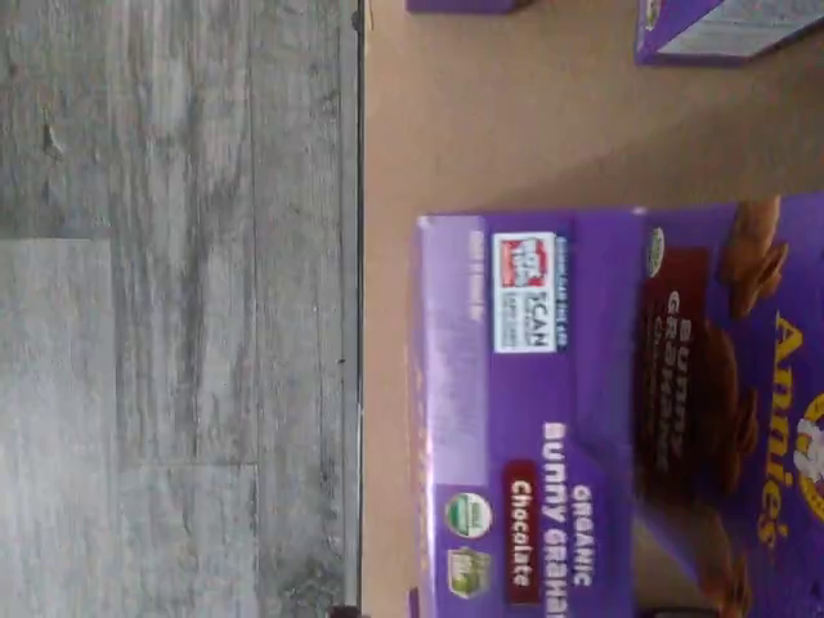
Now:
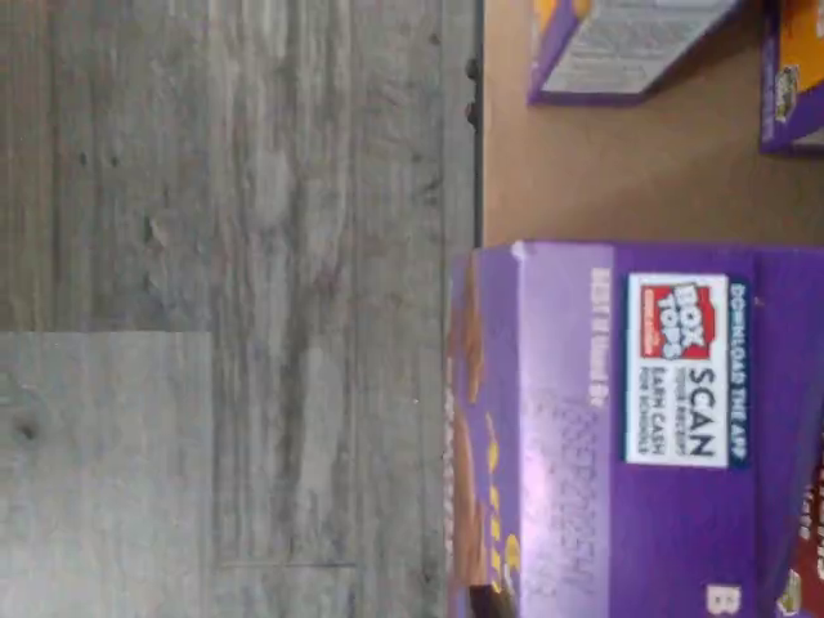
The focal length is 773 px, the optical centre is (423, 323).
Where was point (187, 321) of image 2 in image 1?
[87, 228]
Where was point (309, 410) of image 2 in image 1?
[210, 316]
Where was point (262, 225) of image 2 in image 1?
[159, 135]
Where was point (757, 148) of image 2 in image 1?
[632, 58]
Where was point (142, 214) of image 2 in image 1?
[40, 122]
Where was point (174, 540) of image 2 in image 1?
[81, 439]
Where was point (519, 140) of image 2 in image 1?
[396, 47]
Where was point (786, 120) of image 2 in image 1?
[652, 29]
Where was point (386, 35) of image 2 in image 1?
out of view
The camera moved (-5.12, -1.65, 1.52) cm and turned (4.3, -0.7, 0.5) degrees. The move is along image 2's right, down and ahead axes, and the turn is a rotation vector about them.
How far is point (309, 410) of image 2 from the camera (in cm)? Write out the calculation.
Match in image 1: (210, 316)
Lens distortion: small
Without the rotation = (210, 316) rotated by (-4.3, 0.7, -0.5) degrees = (220, 376)
Disparity in x = 220 - 309 = -89 px
Pixels from centre = 220 - 423 = -203 px
Depth = (focal length · move right - pixels from centre · move ahead) / disparity = (773 · (-5.12) - (-203) · 1.52) / (-89) = (-3957.76 - (-308.56)) / (-89) = -3649.2 / (-89) = 41.0 cm
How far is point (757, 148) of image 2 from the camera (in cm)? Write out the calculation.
Match in image 1: (632, 58)
Lens distortion: small
Without the rotation = (632, 58) rotated by (-4.3, 0.7, -0.5) degrees = (635, 119)
Disparity in x = 635 - 757 = -122 px
Pixels from centre = 635 - 423 = 212 px
Depth = (focal length · move right - pixels from centre · move ahead) / disparity = (773 · (-5.12) - 212 · 1.52) / (-122) = (-3957.76 - 322.24) / (-122) = -4280 / (-122) = 35.1 cm
